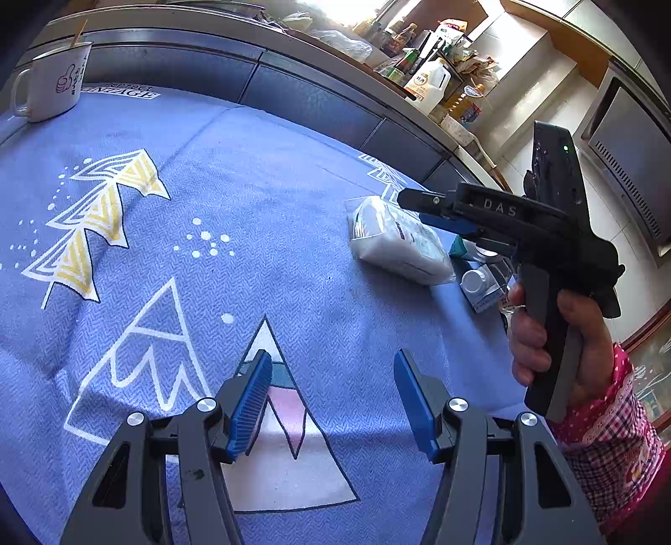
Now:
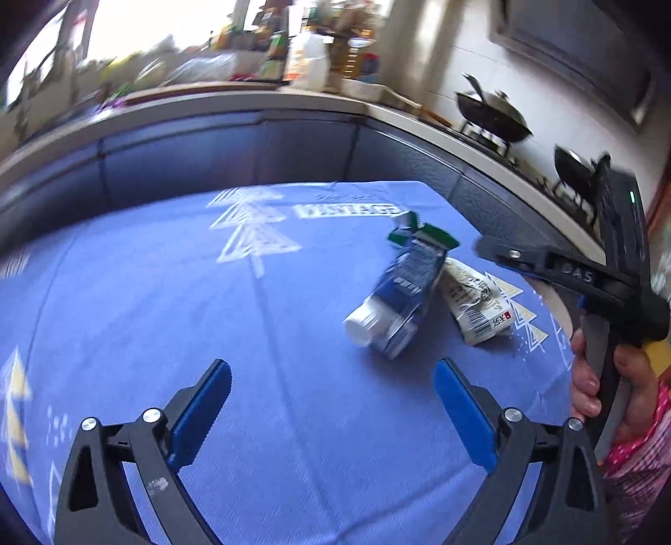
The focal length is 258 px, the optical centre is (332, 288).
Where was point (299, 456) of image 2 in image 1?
[440, 348]
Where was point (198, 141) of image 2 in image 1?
[334, 103]
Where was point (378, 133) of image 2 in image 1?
[455, 171]
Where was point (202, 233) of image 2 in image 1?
[362, 175]
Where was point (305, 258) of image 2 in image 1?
hidden
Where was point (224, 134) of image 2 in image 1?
[355, 110]
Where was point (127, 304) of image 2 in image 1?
[311, 185]
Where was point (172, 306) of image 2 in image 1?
[354, 209]
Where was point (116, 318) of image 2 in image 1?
[301, 189]
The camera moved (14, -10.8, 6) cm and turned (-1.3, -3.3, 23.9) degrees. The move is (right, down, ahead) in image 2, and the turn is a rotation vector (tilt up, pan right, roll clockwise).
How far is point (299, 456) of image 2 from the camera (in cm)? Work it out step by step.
In image 1: (440, 348)
Lens distortion: too large to triangulate
Depth ≈ 14.2 cm
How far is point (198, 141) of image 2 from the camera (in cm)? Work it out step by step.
In image 1: (334, 103)
Lens distortion: too large to triangulate
Depth ≈ 43.3 cm
